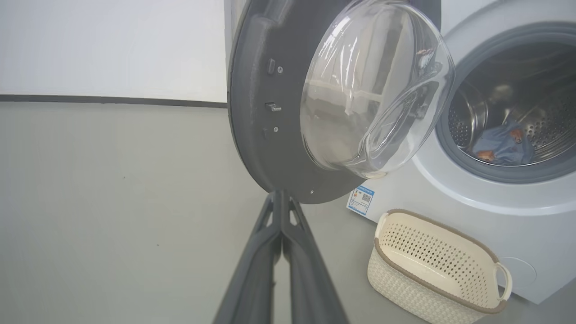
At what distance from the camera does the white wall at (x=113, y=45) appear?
1.277 m.

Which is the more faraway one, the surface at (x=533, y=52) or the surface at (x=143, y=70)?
The surface at (x=143, y=70).

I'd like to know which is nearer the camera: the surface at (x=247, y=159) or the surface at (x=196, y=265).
The surface at (x=247, y=159).

